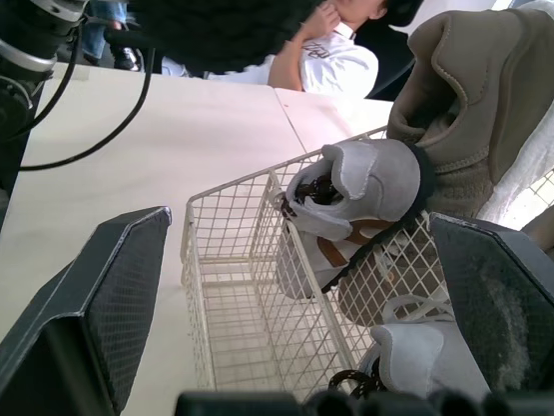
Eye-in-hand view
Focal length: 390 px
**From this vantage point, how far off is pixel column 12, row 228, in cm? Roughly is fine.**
38 cm, roughly.

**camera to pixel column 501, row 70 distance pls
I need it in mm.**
Depth: 197 mm.

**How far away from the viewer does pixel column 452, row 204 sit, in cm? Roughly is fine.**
The depth is 23 cm.

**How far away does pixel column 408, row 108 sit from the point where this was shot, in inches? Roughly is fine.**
That's 10 in.

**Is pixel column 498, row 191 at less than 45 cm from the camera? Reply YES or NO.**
YES

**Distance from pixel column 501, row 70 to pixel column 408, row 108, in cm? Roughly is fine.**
About 6 cm, straight-line.

